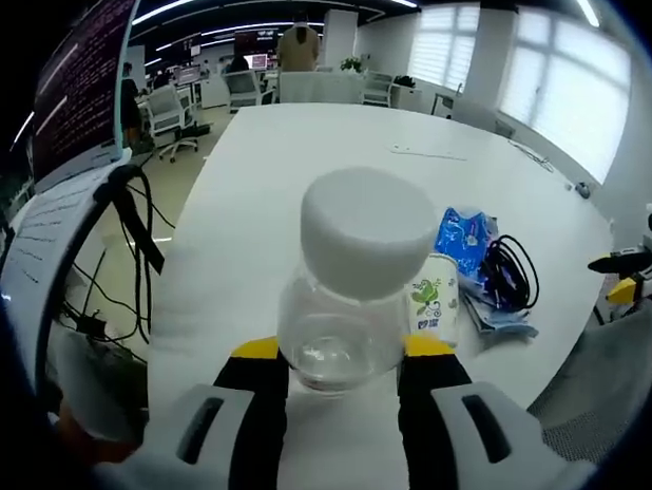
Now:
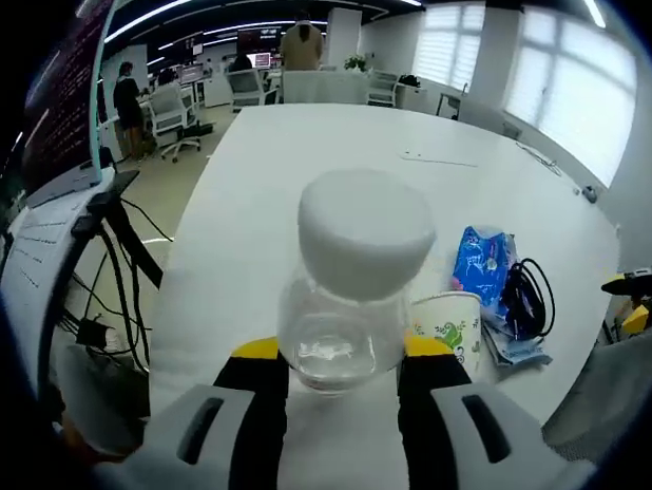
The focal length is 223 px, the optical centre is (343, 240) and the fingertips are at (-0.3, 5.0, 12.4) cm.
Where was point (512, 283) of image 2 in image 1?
[492, 258]
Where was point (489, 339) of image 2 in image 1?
[470, 306]
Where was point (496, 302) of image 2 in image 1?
[475, 273]
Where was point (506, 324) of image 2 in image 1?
[487, 293]
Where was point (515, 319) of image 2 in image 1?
[496, 289]
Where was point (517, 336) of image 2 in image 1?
[499, 305]
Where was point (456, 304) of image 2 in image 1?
[432, 266]
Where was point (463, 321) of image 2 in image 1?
[439, 279]
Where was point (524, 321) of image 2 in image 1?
[507, 293]
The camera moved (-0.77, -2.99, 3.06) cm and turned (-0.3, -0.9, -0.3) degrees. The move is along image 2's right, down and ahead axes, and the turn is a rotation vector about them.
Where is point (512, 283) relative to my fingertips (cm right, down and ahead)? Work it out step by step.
In image 1: (492, 258)
Lens distortion: too large to triangulate
Depth by eye ~ 20.4 cm
Right of the camera ~ 20.0 cm
Down from the camera ~ 5.1 cm
From the fingertips = (right, down, depth) - fingertips = (20.0, 5.1, 20.4) - (-0.3, 5.0, 12.4) = (20.3, 0.1, 8.0) cm
Would closing now pinch that exact spot? no
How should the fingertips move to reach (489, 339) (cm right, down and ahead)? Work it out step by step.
In image 1: (470, 306)
Lens distortion: too large to triangulate
Depth by eye ~ 18.9 cm
Right of the camera ~ 16.1 cm
Down from the camera ~ 10.9 cm
From the fingertips = (right, down, depth) - fingertips = (16.1, 10.9, 18.9) - (-0.3, 5.0, 12.4) = (16.4, 5.9, 6.5) cm
Would closing now pinch that exact spot? no
